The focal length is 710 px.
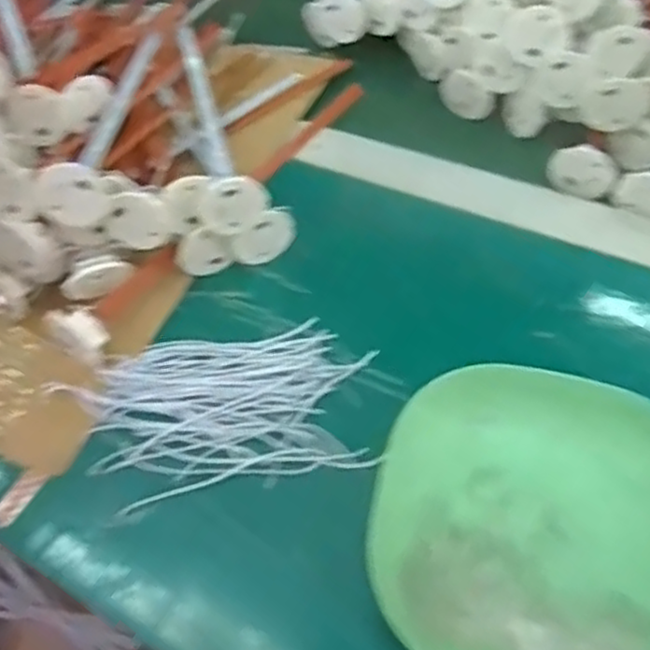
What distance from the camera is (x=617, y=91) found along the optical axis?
1.476 feet

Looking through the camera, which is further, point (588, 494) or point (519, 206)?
point (519, 206)

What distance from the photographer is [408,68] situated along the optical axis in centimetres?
55.6

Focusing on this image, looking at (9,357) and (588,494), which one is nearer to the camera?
(588,494)

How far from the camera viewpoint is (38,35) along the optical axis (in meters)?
0.595

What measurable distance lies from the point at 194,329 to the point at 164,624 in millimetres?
161

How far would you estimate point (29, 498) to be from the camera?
1.241 feet

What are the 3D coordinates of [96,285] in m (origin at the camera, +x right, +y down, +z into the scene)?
(-0.133, -0.023, 0.407)

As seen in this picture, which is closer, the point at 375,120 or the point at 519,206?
the point at 519,206

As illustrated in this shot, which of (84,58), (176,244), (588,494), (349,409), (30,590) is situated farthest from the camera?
(30,590)

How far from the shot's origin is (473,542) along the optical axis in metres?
0.345

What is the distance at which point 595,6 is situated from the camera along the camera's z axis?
0.472m

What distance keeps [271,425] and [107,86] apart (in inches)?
10.08

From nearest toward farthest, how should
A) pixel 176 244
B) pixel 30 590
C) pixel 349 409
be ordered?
pixel 349 409, pixel 176 244, pixel 30 590

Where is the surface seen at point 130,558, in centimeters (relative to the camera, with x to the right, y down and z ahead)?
(-9.6, 11.3, 35.7)

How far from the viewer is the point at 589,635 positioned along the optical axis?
1.036 ft

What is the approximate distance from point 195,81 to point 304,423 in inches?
10.59

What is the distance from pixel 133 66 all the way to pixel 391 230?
23.1 cm

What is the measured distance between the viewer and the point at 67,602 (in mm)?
1068

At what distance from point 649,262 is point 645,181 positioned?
5.0cm

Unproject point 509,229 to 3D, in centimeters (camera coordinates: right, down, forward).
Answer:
(11.8, -6.3, 46.2)

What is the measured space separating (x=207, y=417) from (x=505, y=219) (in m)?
0.232

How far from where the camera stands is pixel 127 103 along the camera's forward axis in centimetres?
47.4
